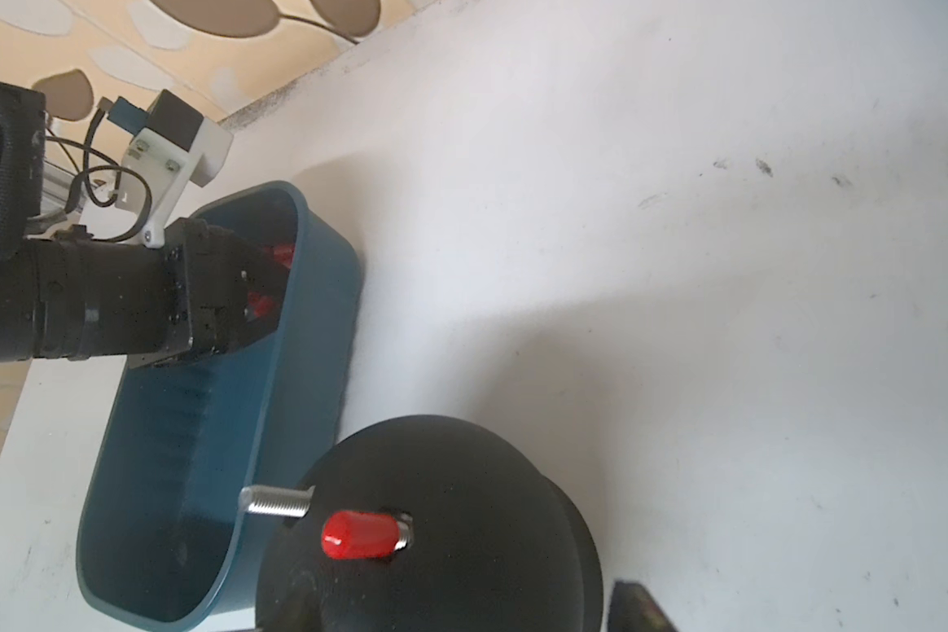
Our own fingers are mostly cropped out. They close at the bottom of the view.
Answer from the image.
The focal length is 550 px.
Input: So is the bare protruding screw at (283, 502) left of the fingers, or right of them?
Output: left
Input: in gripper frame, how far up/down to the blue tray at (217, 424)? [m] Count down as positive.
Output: 0.172
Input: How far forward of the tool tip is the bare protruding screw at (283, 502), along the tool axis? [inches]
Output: 2.8
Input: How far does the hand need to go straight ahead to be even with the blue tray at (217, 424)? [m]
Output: 0.275
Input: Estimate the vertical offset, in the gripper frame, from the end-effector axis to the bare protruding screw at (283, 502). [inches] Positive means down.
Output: 1.8
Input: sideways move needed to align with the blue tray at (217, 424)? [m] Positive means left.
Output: 0.186
